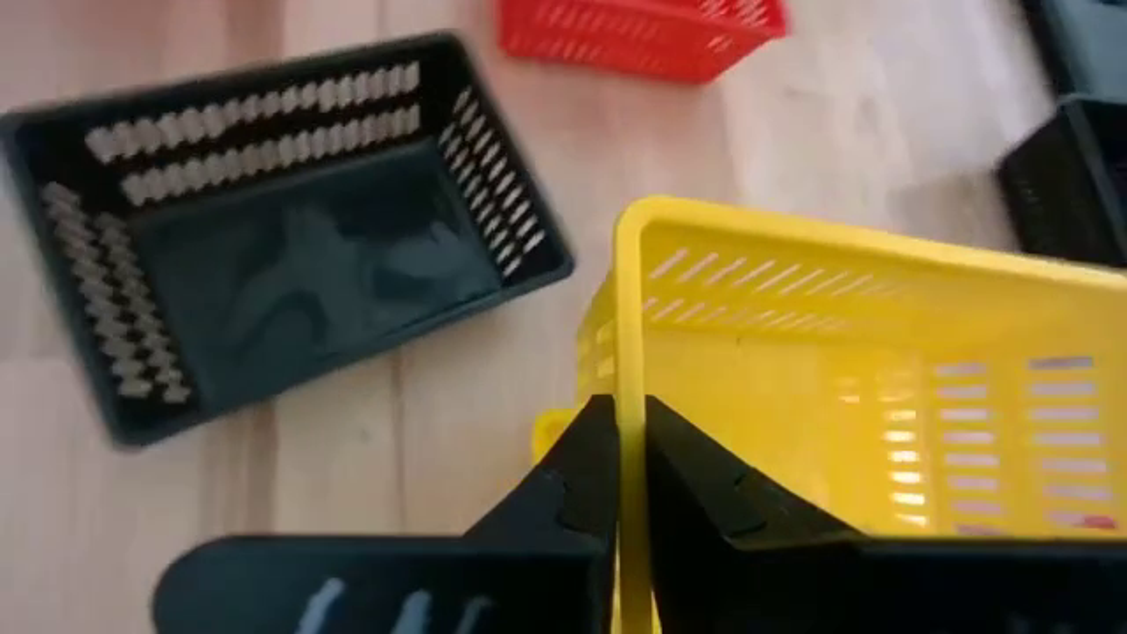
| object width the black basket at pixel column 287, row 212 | 6.0 inches |
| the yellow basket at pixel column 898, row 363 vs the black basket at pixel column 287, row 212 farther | The black basket |
